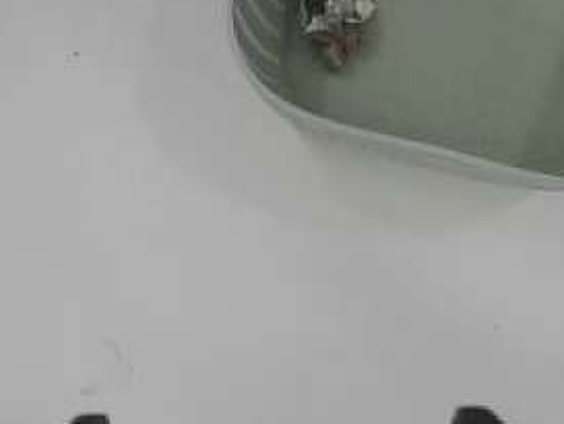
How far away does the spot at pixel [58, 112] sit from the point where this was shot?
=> 40.3 cm.
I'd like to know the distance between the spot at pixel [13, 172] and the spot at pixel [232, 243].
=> 9.1 cm.
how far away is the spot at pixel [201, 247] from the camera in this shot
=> 39.6 cm.
